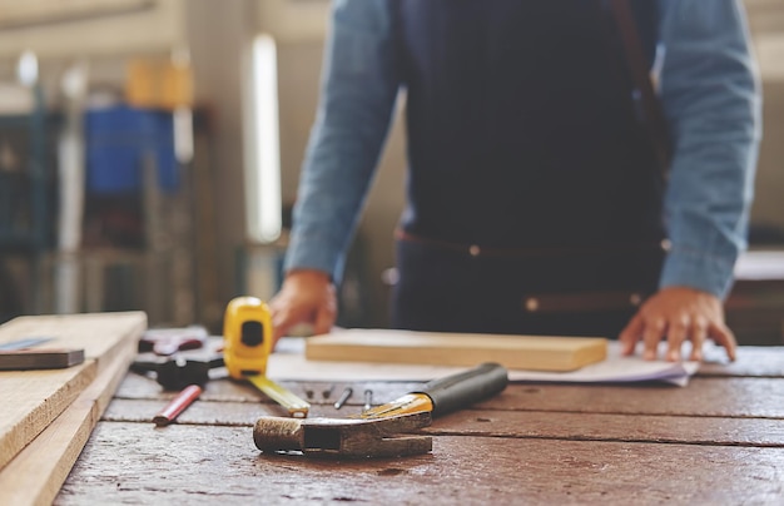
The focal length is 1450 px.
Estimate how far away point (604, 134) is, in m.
1.904
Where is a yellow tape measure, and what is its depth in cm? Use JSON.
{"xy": [254, 351], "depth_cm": 154.5}
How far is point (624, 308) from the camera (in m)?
1.890
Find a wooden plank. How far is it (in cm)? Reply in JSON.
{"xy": [459, 350], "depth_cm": 161.7}
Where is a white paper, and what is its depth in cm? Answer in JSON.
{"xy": [425, 372], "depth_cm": 157.7}
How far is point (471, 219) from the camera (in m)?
1.941
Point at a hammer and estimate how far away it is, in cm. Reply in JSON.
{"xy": [381, 420], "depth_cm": 123.6}
